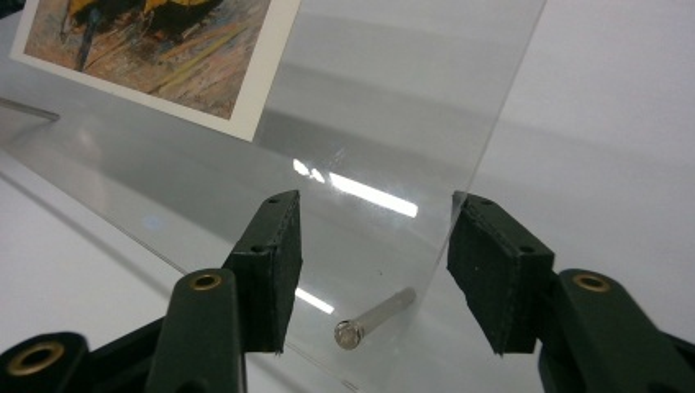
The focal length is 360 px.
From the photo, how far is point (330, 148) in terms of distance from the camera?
0.734 ft

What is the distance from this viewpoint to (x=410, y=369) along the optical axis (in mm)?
141

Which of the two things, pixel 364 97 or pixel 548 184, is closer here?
pixel 548 184

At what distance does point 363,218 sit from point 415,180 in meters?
0.038

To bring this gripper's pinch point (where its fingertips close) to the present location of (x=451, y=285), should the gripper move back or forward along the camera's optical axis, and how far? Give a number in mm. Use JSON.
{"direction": "forward", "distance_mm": 48}

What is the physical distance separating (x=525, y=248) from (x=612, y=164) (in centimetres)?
16.1

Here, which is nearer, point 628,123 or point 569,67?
point 628,123

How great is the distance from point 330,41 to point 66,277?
25.1 cm

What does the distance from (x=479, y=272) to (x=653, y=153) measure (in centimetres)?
17.8

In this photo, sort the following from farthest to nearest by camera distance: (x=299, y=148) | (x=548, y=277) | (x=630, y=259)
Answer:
(x=299, y=148) > (x=630, y=259) > (x=548, y=277)

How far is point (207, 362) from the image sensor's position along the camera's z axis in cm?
5.0

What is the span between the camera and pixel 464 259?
93 mm

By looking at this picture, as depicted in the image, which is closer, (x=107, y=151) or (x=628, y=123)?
(x=628, y=123)

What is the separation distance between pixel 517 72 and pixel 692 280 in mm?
160

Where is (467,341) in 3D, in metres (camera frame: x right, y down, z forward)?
(0.049, 0.059, 0.145)

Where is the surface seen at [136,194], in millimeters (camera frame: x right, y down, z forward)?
(-130, -1, 220)

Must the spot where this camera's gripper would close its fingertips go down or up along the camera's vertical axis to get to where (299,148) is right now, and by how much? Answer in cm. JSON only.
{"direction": "up", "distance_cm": 3.7}

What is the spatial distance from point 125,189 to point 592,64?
32.4 centimetres

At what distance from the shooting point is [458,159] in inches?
8.08

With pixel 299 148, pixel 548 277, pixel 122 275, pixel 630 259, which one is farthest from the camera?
pixel 299 148

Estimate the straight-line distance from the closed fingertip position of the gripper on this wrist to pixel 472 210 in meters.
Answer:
0.031

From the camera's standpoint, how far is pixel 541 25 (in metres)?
0.286

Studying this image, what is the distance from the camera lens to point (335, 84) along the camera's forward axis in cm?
26.5

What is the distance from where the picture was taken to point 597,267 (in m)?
0.158

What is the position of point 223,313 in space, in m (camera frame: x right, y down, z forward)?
(-0.021, 0.020, 0.060)

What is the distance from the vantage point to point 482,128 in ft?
0.716

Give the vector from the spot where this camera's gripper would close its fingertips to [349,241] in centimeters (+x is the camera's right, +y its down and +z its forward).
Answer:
(-0.7, 1.7, 7.1)
